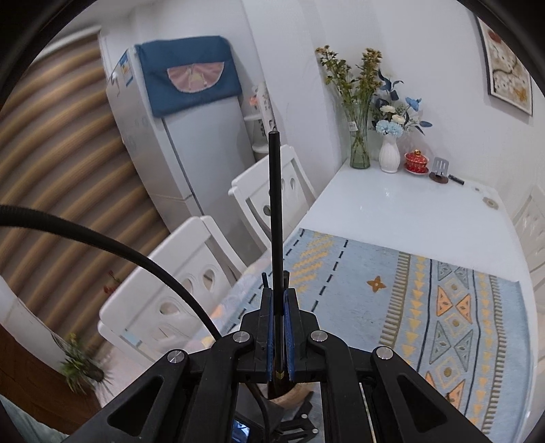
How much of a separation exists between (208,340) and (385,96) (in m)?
0.941

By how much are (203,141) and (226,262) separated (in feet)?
2.106

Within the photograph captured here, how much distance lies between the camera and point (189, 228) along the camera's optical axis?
0.411 metres

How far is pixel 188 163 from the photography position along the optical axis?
81.4 centimetres

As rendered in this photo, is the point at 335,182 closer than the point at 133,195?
Yes

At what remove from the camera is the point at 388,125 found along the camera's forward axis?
58.5cm

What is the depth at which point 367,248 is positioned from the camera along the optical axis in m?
0.457

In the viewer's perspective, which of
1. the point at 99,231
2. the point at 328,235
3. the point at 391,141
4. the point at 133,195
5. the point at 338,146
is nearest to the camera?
the point at 328,235

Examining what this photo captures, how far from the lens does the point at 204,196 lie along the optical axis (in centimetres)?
92.9

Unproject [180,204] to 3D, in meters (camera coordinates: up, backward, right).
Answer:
(0.175, -0.912, -0.439)

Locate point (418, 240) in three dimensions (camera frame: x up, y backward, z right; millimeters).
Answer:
(4, -436, 362)

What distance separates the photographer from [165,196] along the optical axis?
3.171 ft

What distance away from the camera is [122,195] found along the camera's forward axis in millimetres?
1066

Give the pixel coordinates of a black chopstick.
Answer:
(275,204)

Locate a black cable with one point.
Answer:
[112,245]

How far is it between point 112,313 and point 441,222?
0.813m

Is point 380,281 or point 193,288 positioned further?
point 193,288

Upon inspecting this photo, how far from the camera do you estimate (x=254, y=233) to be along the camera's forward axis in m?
0.576

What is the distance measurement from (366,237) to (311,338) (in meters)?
0.469
